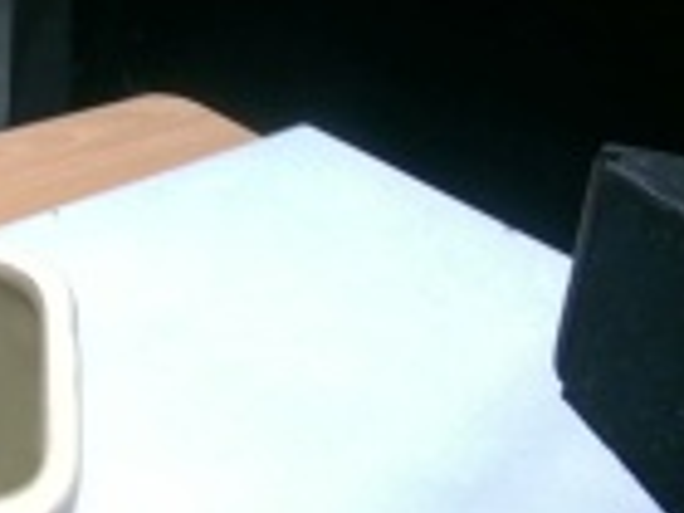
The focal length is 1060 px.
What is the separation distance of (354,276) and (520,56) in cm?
75.4

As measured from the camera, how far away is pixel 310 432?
374 millimetres

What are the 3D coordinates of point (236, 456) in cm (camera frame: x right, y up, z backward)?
(-3.5, -6.6, -35.0)

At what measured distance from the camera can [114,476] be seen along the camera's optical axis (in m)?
0.324

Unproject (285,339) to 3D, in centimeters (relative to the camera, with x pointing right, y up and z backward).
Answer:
(-2.3, -3.2, -42.1)

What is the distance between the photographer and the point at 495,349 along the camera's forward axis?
0.460 metres

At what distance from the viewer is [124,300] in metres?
0.410

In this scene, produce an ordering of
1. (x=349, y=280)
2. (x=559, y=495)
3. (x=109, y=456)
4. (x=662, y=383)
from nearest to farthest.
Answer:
(x=662, y=383) → (x=109, y=456) → (x=559, y=495) → (x=349, y=280)

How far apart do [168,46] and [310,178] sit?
97.2cm

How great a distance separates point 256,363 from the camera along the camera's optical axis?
399 mm

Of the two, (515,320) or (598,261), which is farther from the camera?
(515,320)

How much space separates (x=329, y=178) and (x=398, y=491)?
0.775 feet

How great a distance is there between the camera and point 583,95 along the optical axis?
113.7 cm

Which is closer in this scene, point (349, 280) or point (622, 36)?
point (349, 280)

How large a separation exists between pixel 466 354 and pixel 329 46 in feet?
3.083

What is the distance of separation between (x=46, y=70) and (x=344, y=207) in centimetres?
105.8

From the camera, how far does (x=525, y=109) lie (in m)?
1.183

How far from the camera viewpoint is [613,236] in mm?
108

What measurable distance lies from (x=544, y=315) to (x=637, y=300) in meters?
0.397

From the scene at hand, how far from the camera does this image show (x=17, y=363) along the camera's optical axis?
0.687 ft

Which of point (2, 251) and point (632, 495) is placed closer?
point (2, 251)

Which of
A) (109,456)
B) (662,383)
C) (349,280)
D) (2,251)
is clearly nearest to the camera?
(662,383)

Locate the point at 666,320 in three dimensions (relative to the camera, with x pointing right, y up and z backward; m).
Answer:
(0.027, -0.006, -0.102)
